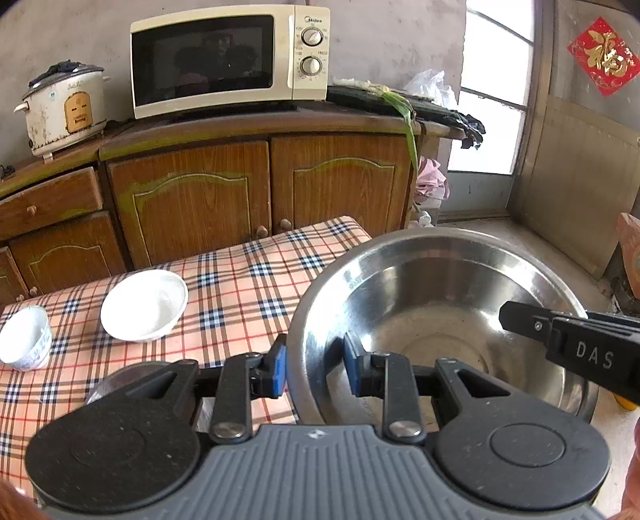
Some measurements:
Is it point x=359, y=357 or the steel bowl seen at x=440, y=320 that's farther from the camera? steel bowl seen at x=440, y=320
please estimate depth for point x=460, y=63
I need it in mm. 1048
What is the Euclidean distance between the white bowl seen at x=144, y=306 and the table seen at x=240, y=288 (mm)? 178
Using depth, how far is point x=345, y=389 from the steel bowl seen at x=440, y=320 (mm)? 84
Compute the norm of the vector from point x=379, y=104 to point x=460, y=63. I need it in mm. 882
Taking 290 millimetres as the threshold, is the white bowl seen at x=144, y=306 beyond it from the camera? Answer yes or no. Yes
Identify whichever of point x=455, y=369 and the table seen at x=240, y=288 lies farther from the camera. table seen at x=240, y=288
